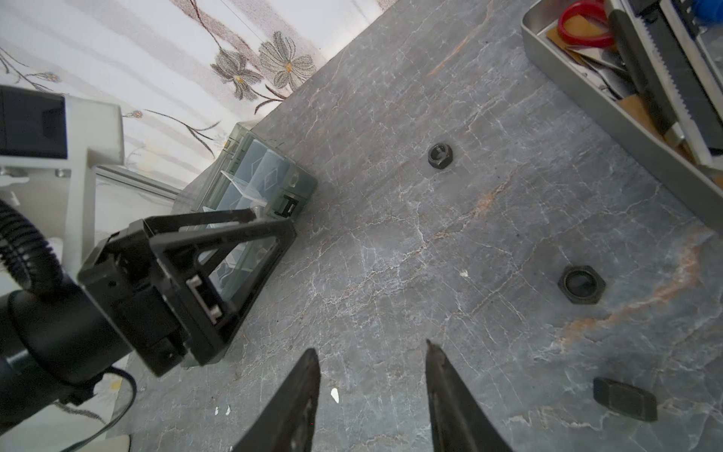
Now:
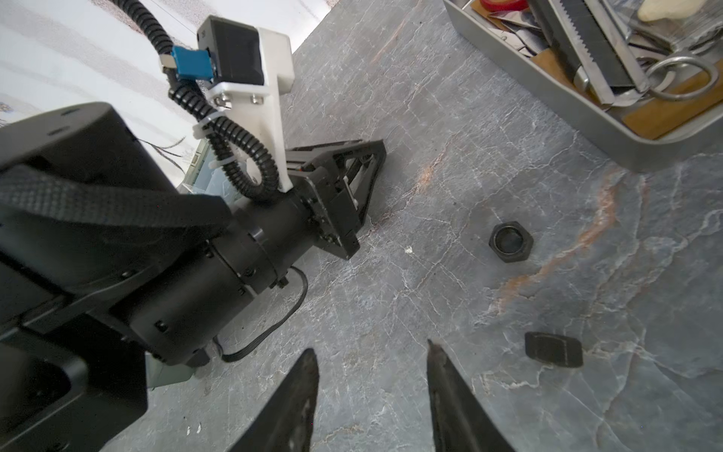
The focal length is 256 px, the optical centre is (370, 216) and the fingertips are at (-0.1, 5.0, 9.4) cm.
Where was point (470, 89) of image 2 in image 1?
[540, 121]
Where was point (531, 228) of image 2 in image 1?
[603, 273]
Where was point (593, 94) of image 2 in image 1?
[687, 152]
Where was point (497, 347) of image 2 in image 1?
[558, 384]
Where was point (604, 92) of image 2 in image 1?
[701, 152]
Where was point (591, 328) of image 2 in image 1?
[663, 383]
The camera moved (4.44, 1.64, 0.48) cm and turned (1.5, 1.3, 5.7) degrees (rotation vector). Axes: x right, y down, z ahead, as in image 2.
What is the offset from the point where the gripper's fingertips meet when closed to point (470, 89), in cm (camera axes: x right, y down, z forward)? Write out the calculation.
Match in image 1: (540, 121)
Lens distortion: small
Corrected for the turn = (540, 121) rotated by (-1.5, -1.3, -5.7) degrees = (520, 114)
Shift in x = 520 − 470 = 50 px
Pixels from centre = 520 − 370 = 150 px
Depth = (focal length × move right − pixels from centre × move ahead) ÷ shift = (256 × 4.44 − 150 × 0.48) ÷ 50 = (1136.64 − 72) ÷ 50 = 1064.64 ÷ 50 = 21.3 cm
Right of the camera ≈ 8.3 cm
Down from the camera ≈ -10.0 cm
Offset = (right, down, depth) − fingertips = (8.3, -10.0, 21.3) − (-0.1, 5.0, 9.4) = (8.4, -15.0, 11.9) cm
Between the fingers? no
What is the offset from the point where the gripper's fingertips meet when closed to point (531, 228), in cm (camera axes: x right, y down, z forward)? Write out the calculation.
Match in image 1: (603, 273)
Lens distortion: small
Corrected for the turn = (603, 273) rotated by (-1.5, -1.3, -5.7) degrees = (598, 256)
Shift in x = 598 − 531 = 67 px
Pixels from centre = 598 − 370 = 228 px
Depth = (focal length × move right − pixels from centre × move ahead) ÷ shift = (256 × 4.44 − 228 × 0.48) ÷ 67 = (1136.64 − 109.44) ÷ 67 = 1027.2 ÷ 67 = 15.3 cm
Right of the camera = (x − centre x) × depth ÷ focal length = (531 − 370) × 15.3 ÷ 256 = 9.6 cm
Down from the camera = (y − centre y) × depth ÷ focal length = (228 − 216) × 15.3 ÷ 256 = 0.7 cm
Offset = (right, down, depth) − fingertips = (9.6, 0.7, 15.3) − (-0.1, 5.0, 9.4) = (9.7, -4.3, 5.9) cm
Between the fingers? no
